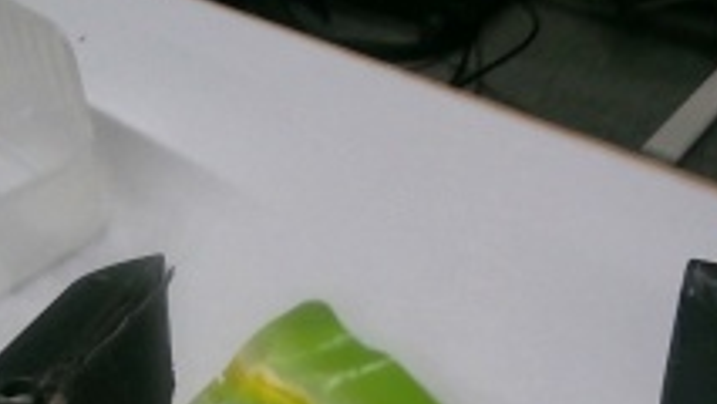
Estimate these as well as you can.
If you measured from the camera, how much farther would the point at (395, 237) be than the point at (207, 392)?
91 mm
From the camera, how far is the point at (664, 180)?
357 mm
The point at (260, 132) or the point at (102, 230): which one is farther away from the camera?
the point at (260, 132)
depth of the point at (520, 136)
389 mm
Give me the direct distance from the point at (395, 237) to the point at (260, 132).
111 mm
What is the distance between the camera and the point at (122, 48)?
479 mm
Straight-line distance, the point at (102, 230) to the point at (207, 392)?
128 mm
